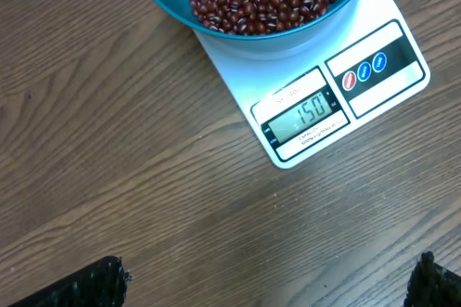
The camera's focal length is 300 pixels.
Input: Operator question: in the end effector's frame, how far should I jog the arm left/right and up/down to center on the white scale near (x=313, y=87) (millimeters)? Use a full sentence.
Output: In the tool frame, pointing the fingers straight at the white scale near (x=313, y=87) calls for a shift of 34 mm to the right and 22 mm up.
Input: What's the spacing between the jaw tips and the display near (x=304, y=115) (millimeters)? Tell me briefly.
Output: Distance from the fingertips to the display near (x=304, y=115): 181 mm.
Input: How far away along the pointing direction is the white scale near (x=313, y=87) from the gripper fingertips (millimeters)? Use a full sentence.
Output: Moving straight along its axis, the tool tip reaches the level of the white scale near (x=313, y=87) after 185 mm.
